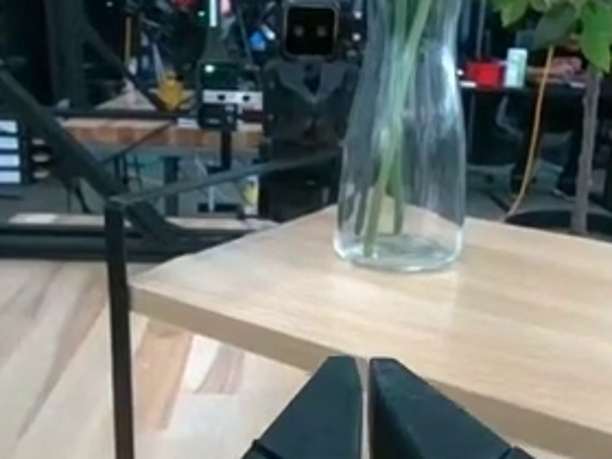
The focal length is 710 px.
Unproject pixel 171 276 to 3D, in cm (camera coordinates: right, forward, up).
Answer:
(-5.5, 29.1, -1.9)

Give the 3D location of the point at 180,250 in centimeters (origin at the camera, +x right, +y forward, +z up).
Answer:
(-13.2, 75.1, -2.2)

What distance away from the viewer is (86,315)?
0.613 meters

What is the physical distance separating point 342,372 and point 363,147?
221 mm

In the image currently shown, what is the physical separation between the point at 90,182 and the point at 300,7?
0.979ft

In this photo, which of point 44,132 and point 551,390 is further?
point 44,132

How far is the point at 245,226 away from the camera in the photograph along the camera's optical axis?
30.79 inches

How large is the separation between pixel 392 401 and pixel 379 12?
0.769 feet

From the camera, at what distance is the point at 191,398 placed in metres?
0.482

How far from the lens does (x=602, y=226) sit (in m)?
0.622

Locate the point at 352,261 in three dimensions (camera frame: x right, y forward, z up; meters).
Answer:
(0.021, 0.317, -0.014)

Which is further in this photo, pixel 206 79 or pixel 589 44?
pixel 206 79

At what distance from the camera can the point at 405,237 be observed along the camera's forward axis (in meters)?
0.309

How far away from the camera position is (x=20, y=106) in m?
0.717

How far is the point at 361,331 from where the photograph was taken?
24.8 centimetres

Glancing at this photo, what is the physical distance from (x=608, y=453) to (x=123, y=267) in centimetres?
18.4

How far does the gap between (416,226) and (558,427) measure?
0.420 feet

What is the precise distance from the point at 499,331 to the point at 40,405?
0.335m

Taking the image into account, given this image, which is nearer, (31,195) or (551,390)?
(551,390)

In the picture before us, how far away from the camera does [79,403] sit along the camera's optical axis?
0.471 metres

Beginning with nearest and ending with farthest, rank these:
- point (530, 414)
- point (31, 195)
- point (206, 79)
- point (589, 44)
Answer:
point (530, 414) → point (589, 44) → point (206, 79) → point (31, 195)

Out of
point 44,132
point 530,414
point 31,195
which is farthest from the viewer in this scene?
point 31,195

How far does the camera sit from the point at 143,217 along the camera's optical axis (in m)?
0.747
